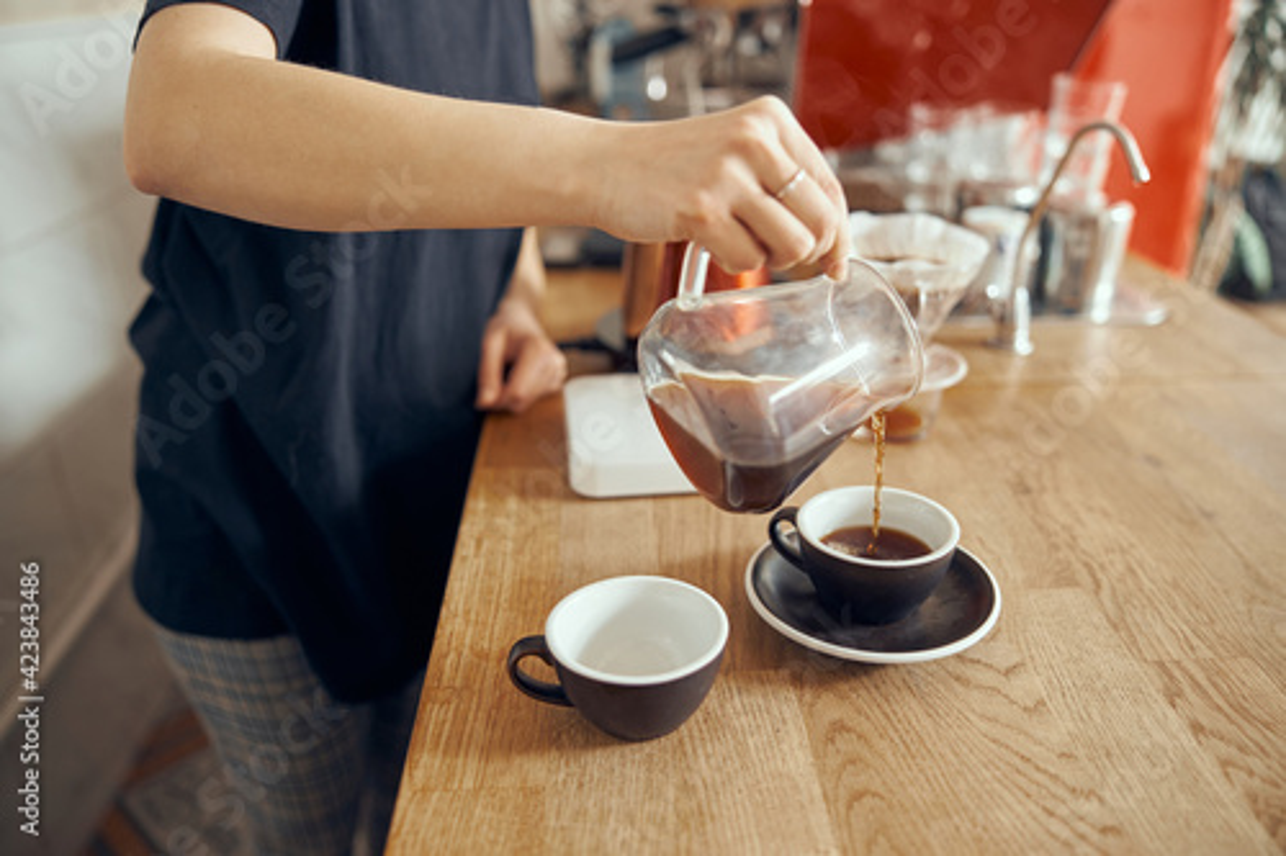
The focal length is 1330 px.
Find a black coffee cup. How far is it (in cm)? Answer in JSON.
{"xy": [628, 654], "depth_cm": 69.9}
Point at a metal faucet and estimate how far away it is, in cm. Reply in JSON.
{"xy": [1019, 291], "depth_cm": 113.9}
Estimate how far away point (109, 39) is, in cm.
141.5
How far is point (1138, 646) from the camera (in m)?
0.72
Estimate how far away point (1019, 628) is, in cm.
73.7
